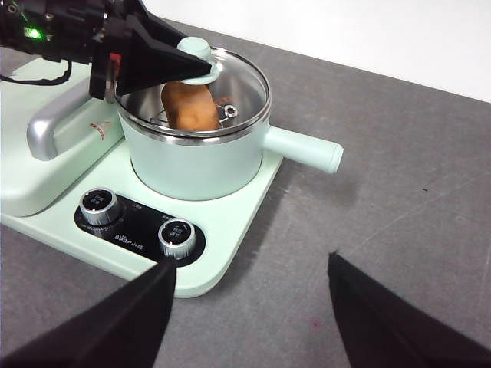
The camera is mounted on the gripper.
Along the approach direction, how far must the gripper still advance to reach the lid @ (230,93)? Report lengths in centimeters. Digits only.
30.1
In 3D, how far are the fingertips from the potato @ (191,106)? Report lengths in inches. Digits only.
10.2
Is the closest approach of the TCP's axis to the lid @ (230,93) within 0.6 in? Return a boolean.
false
